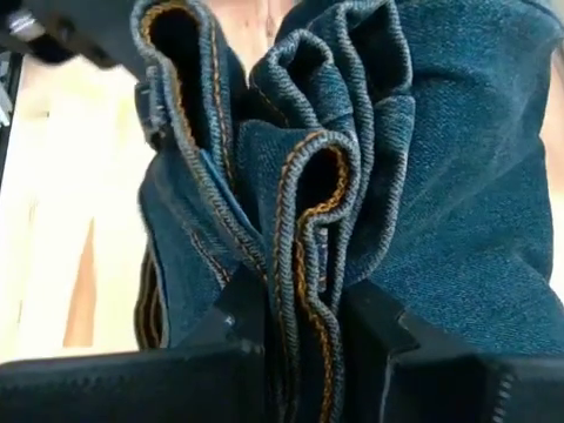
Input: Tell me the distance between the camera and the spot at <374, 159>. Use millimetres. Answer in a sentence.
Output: In this image, the depth of the spot at <374, 159> is roughly 89 mm.
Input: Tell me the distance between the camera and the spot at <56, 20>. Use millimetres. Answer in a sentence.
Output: In this image, the depth of the spot at <56, 20> is roughly 130 mm.
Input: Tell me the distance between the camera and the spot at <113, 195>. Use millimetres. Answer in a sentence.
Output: In this image, the depth of the spot at <113, 195> is roughly 371 mm.
